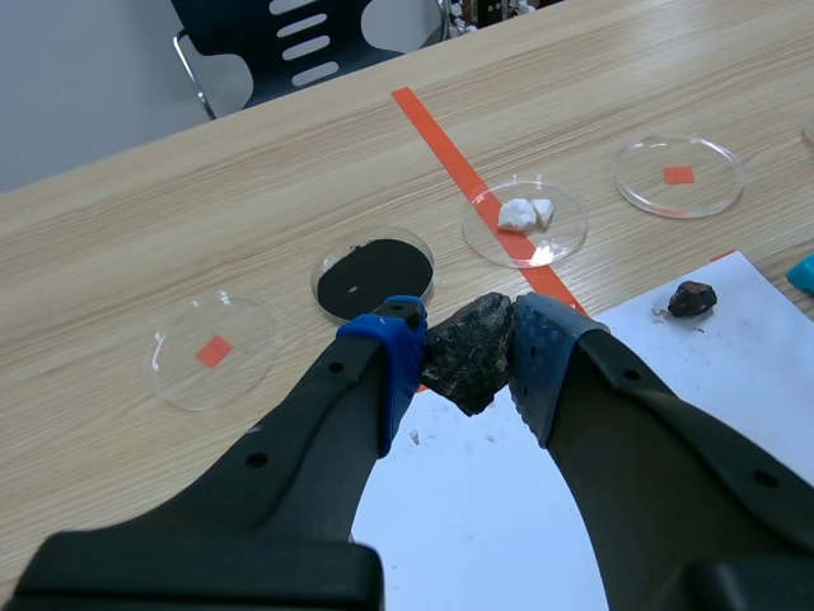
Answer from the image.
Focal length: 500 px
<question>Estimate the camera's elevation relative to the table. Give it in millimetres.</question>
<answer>approximately 280 millimeters</answer>
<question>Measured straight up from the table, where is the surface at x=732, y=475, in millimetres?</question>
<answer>approximately 203 millimeters</answer>
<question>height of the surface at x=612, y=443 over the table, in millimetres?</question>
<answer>approximately 180 millimeters</answer>
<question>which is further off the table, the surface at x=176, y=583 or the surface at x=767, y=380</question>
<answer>the surface at x=176, y=583</answer>
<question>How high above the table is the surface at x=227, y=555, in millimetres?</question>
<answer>approximately 227 millimeters</answer>
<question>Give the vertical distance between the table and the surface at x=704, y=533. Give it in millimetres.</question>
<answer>approximately 195 millimeters</answer>
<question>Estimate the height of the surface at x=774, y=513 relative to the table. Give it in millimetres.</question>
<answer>approximately 207 millimeters</answer>
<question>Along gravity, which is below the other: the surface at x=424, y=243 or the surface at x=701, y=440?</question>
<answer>the surface at x=424, y=243</answer>
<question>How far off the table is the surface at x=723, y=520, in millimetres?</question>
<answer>approximately 201 millimeters</answer>
